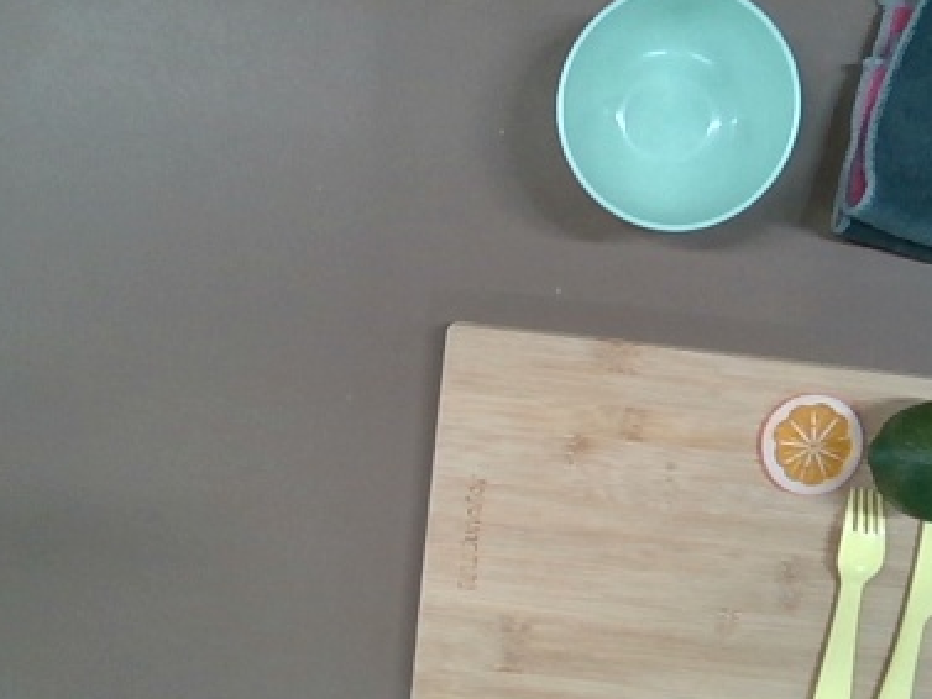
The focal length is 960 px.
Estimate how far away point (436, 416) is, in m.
0.557
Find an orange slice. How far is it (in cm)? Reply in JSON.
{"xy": [814, 440], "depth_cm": 53.4}
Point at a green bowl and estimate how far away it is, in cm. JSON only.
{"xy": [678, 82], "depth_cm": 50.5}
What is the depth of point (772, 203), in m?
0.529
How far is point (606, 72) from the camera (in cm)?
49.6
